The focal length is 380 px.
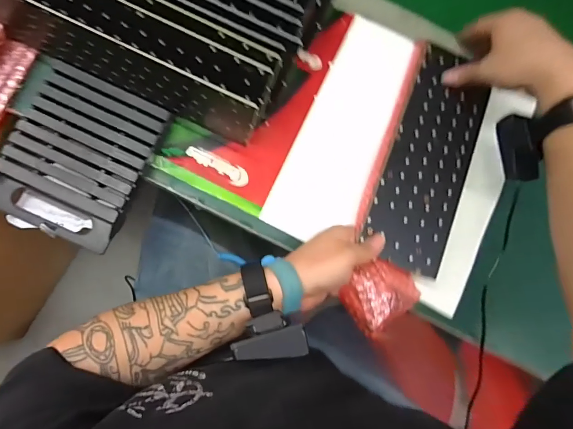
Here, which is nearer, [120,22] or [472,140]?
[120,22]

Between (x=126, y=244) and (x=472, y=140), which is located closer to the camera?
(x=472, y=140)

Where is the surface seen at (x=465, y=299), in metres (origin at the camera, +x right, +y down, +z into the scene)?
(0.203, 0.098, 0.458)

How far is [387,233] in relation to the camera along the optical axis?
0.425m

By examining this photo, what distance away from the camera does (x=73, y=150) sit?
0.384m

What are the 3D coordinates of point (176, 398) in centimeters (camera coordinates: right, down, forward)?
(-8.0, 13.4, 26.1)

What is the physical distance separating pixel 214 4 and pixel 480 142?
1.116 ft

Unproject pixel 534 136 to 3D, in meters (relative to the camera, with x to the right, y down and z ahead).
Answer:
(0.239, -0.075, 0.407)

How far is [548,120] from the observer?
393 mm

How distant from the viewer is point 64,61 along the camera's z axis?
15.29 inches

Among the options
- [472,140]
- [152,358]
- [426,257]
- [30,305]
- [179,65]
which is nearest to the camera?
[152,358]

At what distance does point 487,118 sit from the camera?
0.483m

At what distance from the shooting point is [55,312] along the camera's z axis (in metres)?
0.869

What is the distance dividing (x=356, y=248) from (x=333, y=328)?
0.210 m

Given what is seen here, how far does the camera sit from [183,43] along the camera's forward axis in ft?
1.144

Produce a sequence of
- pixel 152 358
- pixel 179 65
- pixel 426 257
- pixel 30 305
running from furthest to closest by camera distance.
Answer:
pixel 30 305, pixel 426 257, pixel 179 65, pixel 152 358

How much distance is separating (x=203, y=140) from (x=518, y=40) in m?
0.335

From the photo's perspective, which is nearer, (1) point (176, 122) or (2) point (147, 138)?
(2) point (147, 138)

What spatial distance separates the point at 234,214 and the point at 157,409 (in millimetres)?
240

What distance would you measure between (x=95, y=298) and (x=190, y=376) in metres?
0.672

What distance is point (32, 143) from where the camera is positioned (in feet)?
1.232

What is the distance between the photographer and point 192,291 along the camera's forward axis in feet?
1.186

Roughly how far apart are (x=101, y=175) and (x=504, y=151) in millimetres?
427
